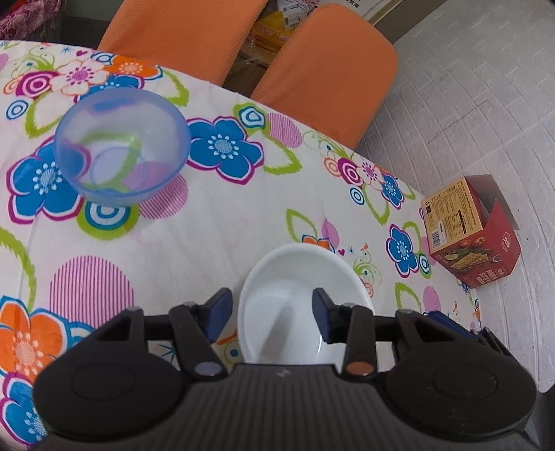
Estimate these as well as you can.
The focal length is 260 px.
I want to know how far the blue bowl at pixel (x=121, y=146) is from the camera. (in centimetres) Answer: Around 17.7 centimetres.
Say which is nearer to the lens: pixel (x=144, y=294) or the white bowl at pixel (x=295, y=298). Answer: Pixel (x=144, y=294).
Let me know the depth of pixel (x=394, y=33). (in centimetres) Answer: Around 86.1 centimetres.
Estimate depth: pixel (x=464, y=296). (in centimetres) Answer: Around 44.5 centimetres.
